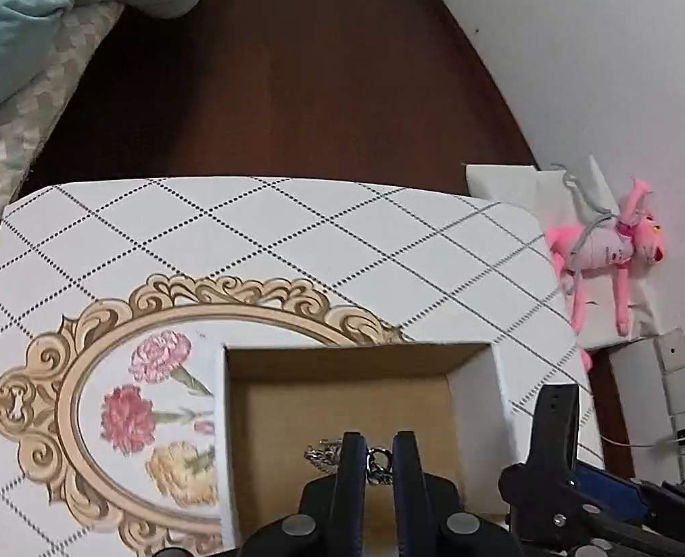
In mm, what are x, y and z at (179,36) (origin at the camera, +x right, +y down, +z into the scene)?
(-555, -827, 1152)

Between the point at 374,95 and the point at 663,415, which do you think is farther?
the point at 374,95

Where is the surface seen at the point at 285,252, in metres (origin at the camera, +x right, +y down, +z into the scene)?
(-0.047, -0.022, 0.339)

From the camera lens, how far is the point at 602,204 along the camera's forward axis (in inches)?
29.22

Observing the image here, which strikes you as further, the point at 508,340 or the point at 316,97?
the point at 316,97

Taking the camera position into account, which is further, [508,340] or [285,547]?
[508,340]

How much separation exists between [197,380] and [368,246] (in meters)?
0.181

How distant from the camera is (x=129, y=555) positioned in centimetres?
20.6

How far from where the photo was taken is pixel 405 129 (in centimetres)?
113.8

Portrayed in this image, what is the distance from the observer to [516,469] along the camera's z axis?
0.156m

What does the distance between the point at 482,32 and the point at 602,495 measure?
1602 mm

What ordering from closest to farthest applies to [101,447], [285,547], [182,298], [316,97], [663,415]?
[285,547]
[101,447]
[182,298]
[663,415]
[316,97]

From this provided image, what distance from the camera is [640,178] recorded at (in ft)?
2.371

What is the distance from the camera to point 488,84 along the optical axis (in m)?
1.291

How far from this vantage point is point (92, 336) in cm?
27.1

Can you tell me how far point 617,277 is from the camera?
28.79 inches

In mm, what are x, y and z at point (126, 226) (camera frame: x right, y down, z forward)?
(-184, -49, 319)

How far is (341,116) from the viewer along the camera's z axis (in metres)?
1.101

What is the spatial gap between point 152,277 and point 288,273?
11.0 centimetres

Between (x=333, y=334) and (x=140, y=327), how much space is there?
0.148m

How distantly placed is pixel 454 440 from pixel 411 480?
221 mm

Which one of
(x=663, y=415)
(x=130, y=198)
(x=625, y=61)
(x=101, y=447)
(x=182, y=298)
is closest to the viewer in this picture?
(x=101, y=447)

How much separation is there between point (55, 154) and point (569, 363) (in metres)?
1.164
